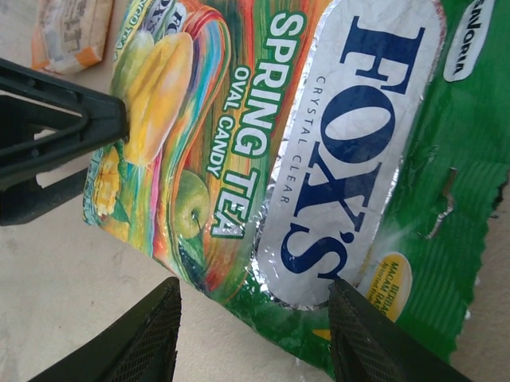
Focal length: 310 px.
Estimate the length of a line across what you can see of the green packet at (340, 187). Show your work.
Physical size: about 15.3 cm
Endpoints: (85, 187), (498, 187)
Size in the image = 498 - 85 = 413 px
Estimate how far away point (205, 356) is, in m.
0.123
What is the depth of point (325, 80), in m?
0.091
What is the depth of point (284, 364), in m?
0.105
